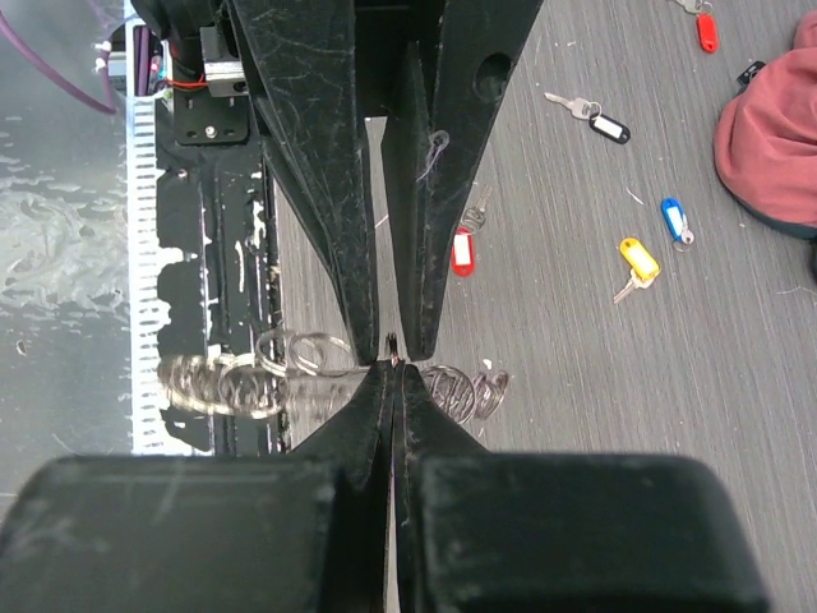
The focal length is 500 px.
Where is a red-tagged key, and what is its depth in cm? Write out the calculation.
Pixel: (464, 258)
Endpoints: (464, 227), (464, 276)
Size in pixels = 276 - 227 = 49 px
Actual size ≈ 4.9 cm
Distance from the camera = focal length * actual size / size in pixels = 500 * 4.9 / 49 = 50.0 cm
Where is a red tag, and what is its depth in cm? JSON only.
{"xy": [707, 26], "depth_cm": 56.8}
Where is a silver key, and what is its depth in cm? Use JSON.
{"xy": [582, 109], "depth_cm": 53.9}
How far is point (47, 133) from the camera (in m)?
0.478
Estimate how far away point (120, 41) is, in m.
0.502
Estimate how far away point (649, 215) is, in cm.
52.6
